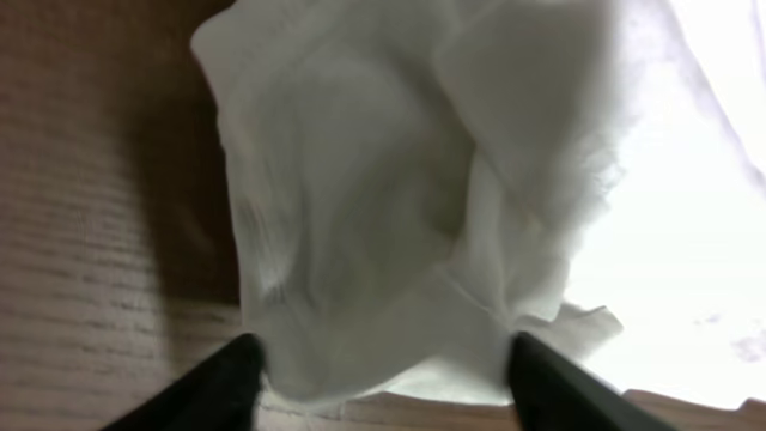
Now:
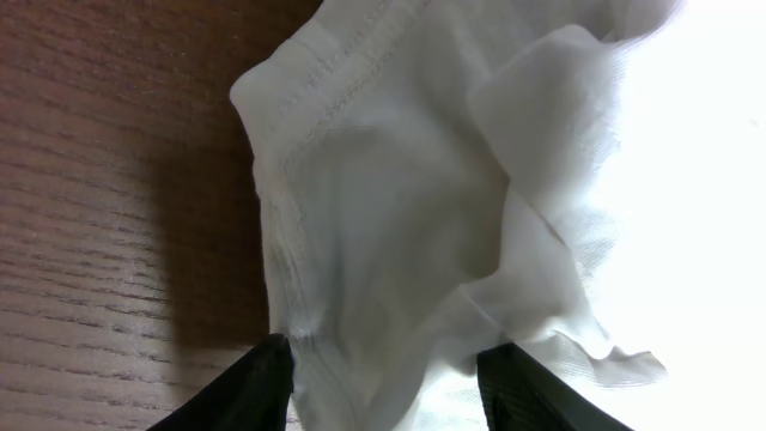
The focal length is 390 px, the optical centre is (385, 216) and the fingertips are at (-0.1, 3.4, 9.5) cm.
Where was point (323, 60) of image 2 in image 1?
[285, 9]
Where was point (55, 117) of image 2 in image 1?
[10, 64]
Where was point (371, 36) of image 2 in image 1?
out of view
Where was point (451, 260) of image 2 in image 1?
[416, 217]
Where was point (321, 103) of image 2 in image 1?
[283, 53]
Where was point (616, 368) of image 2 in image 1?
[574, 326]
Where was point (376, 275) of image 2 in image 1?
[343, 228]
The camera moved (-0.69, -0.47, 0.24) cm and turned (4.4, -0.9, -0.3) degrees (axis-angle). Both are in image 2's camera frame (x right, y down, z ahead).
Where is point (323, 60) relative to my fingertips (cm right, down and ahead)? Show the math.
In image 1: (285, 9)
Lens distortion: small
Corrected for the turn = (285, 9) rotated by (-4.4, 0.9, 0.3) degrees = (296, 46)
Shift in x = 296 − 323 = -27 px
Pixels from centre = 296 − 385 = -89 px
Depth = (focal length × move right − pixels from centre × move ahead) ÷ shift = (390 × (-0.69) − (-89) × 0.24) ÷ (-27) = (-269.1 − (-21.36)) ÷ (-27) = -247.74 ÷ (-27) = 9.2 cm
Right of the camera = (x − centre x) × depth ÷ focal length = (323 − 385) × 9.2 ÷ 390 = -1.5 cm
Down from the camera = (y − centre y) × depth ÷ focal length = (60 − 216) × 9.2 ÷ 390 = -3.7 cm
Offset = (right, down, depth) − fingertips = (-1.5, -3.7, 9.2) − (-0.1, 3.4, 9.5) = (-1.4, -7.1, -0.3) cm
Between the fingers? no
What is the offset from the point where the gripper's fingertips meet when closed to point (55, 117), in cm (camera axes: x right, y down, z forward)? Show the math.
In image 1: (10, 64)
Lens distortion: small
Corrected for the turn = (10, 64) rotated by (-4.4, 0.9, 0.3) degrees = (32, 98)
Shift in x = 32 − 55 = -23 px
Pixels from centre = 32 − 385 = -353 px
Depth = (focal length × move right − pixels from centre × move ahead) ÷ shift = (390 × (-0.69) − (-353) × 0.24) ÷ (-23) = (-269.1 − (-84.72)) ÷ (-23) = -184.38 ÷ (-23) = 8.0 cm
Right of the camera = (x − centre x) × depth ÷ focal length = (55 − 385) × 8.0 ÷ 390 = -6.8 cm
Down from the camera = (y − centre y) × depth ÷ focal length = (117 − 216) × 8.0 ÷ 390 = -2.0 cm
Offset = (right, down, depth) − fingertips = (-6.8, -2.0, 8.0) − (-0.1, 3.4, 9.5) = (-6.7, -5.4, -1.5) cm
Between the fingers? no
